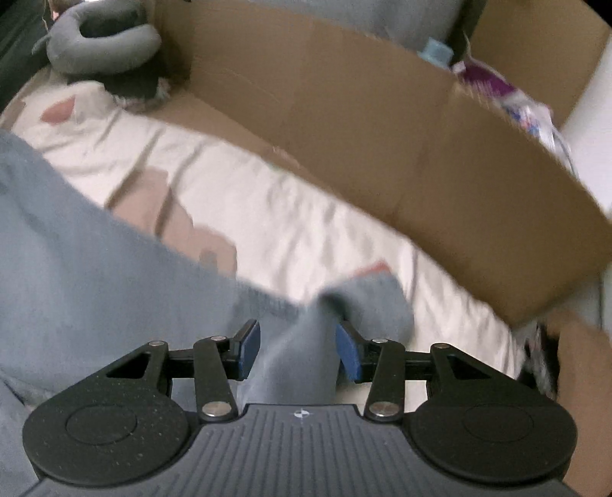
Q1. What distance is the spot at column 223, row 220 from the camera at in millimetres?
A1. 279

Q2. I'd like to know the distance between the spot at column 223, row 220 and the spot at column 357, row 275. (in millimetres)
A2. 145

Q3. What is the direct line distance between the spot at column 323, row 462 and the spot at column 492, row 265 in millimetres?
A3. 292

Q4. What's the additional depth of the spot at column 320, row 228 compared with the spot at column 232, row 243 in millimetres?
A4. 41

